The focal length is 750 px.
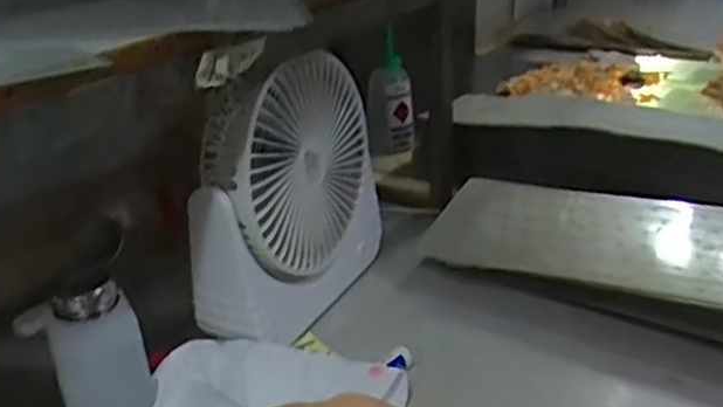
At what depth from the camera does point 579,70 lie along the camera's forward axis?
1345mm

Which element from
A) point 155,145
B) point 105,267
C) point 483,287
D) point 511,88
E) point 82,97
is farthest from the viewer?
point 511,88

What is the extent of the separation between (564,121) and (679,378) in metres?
0.37

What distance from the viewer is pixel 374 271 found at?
0.67 meters

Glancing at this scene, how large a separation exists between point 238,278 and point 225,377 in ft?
0.22

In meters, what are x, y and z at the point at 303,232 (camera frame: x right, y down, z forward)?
(-0.043, 0.021, 0.560)

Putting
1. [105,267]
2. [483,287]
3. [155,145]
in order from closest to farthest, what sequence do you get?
[105,267] → [483,287] → [155,145]

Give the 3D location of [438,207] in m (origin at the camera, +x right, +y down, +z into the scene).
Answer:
(0.078, 0.004, 0.766)

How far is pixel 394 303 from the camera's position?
2.078 ft

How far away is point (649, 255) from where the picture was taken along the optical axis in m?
0.57

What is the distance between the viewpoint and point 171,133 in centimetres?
74.5

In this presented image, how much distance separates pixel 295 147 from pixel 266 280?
0.318ft

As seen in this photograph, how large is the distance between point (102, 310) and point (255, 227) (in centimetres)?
11.1

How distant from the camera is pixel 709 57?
5.796 feet

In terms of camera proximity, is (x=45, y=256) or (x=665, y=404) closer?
(x=665, y=404)

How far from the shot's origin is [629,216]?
61.3 centimetres

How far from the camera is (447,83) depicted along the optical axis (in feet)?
2.26

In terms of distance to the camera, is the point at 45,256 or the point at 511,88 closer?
the point at 45,256

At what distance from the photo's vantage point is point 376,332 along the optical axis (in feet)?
2.01

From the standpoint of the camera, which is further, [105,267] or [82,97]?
[105,267]

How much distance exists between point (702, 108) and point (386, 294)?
0.86m

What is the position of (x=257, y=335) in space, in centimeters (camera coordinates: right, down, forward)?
(-7.4, 9.4, 53.4)

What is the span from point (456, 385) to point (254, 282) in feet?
0.54
